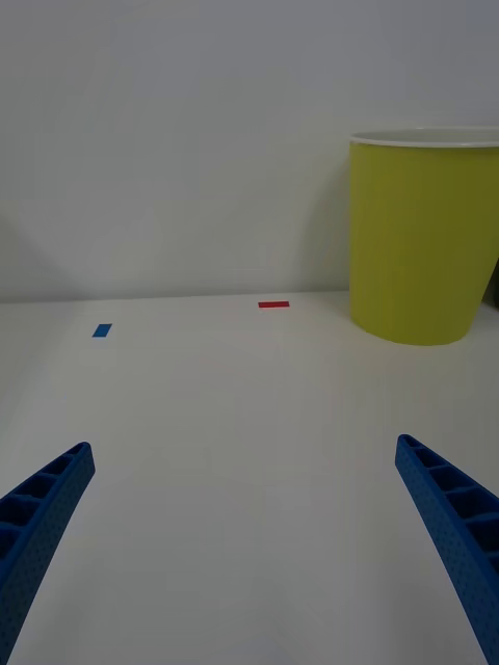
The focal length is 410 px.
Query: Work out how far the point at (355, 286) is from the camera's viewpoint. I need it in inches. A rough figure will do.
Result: 21in.
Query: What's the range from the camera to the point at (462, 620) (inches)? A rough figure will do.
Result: 9in.
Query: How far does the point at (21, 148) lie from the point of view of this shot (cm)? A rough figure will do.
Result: 55cm.
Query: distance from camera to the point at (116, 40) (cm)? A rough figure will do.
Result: 49cm.
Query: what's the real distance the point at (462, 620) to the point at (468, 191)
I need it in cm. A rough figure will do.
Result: 35cm.
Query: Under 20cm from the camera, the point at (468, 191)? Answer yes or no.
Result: No.
